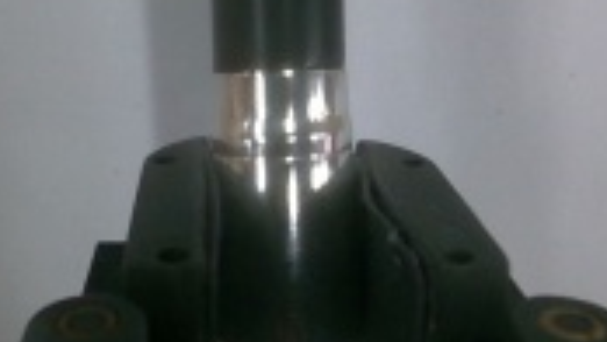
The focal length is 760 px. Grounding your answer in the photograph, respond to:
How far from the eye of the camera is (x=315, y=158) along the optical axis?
0.080 m

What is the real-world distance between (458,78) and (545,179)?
2.8 centimetres

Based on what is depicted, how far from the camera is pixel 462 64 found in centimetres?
16.6

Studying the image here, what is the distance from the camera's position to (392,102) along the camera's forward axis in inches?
6.49

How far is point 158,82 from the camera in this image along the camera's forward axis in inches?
6.41

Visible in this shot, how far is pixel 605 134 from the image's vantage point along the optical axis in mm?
166

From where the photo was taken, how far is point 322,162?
3.18 inches

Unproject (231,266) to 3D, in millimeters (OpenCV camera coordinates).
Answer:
(-8, 10, 82)

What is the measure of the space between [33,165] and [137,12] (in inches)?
1.61

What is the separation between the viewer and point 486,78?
6.54 inches

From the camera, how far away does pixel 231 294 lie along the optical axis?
82 mm

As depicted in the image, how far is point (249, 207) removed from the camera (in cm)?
8.1

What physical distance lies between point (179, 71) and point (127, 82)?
0.038ft

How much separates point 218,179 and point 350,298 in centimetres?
1.9

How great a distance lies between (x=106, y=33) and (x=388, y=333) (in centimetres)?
11.1

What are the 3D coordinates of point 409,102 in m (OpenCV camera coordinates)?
(0.022, -0.015, 0.165)

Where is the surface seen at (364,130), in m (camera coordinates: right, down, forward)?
(0.012, -0.009, 0.164)

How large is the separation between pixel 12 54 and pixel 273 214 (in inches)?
4.20
